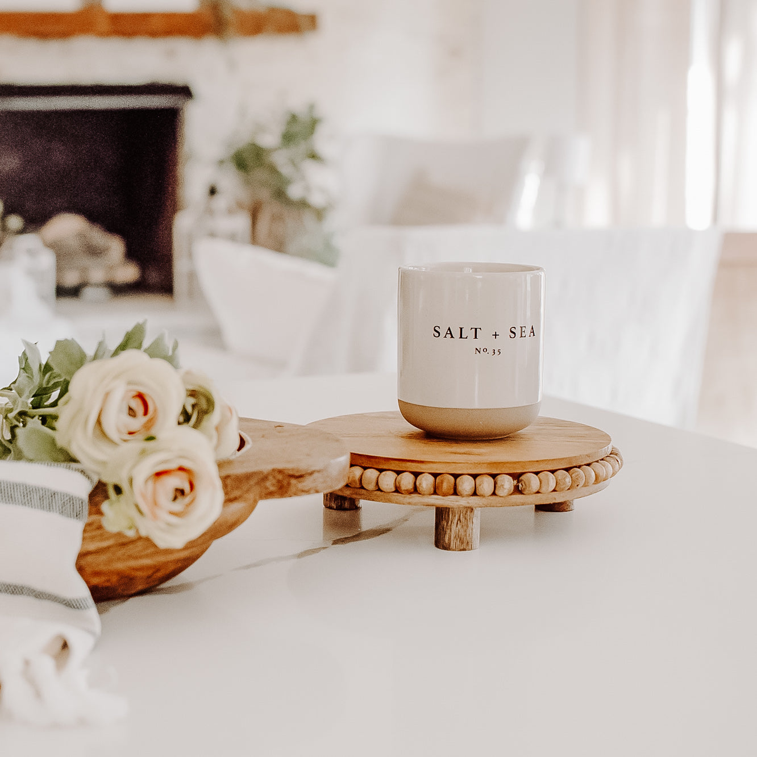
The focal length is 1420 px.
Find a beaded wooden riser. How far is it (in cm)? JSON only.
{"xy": [469, 469], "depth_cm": 79.8}
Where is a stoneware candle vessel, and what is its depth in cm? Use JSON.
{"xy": [470, 348], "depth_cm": 83.5}
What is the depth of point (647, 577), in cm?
76.9
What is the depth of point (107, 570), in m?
0.70
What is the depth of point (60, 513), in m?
0.68
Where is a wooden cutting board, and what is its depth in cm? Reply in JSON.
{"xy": [242, 490], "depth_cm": 70.3}
